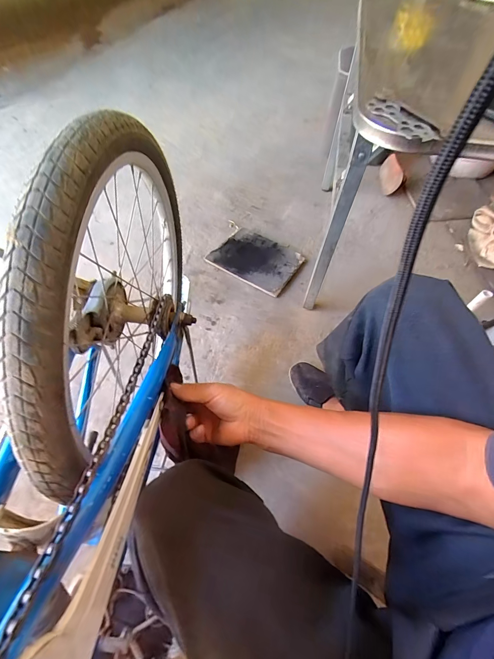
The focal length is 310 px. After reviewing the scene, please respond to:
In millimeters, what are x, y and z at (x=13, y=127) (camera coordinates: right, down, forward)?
(-1253, -1083, 1636)

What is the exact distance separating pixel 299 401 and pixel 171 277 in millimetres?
445

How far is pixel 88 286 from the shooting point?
1.346 feet

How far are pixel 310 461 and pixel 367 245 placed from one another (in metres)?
0.95

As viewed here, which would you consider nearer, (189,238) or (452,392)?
(452,392)

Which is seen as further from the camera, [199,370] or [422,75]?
[199,370]

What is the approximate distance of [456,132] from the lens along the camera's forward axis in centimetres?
7.9

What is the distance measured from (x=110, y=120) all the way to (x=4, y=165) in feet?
5.24

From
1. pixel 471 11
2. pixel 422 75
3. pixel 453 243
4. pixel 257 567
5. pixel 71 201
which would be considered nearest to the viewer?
pixel 71 201

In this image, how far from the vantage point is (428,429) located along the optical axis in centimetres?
30.9

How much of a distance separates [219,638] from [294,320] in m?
0.73

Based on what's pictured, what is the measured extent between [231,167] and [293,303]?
2.614 feet

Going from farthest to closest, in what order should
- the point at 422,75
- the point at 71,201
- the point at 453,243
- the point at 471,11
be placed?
1. the point at 453,243
2. the point at 471,11
3. the point at 422,75
4. the point at 71,201

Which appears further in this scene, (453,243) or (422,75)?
(453,243)

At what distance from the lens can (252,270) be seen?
101.2 centimetres

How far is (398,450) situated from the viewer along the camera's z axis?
31.3cm

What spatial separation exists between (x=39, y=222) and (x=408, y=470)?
38.5 cm

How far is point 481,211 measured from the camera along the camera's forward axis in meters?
1.09

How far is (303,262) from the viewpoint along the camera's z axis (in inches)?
40.65

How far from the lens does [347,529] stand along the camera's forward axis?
0.66 meters

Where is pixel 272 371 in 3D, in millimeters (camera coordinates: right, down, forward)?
(68, 116, 834)

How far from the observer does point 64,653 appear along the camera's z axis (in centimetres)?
20.7

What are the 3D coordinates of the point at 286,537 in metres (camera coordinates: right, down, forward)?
(0.045, 0.238, 0.351)
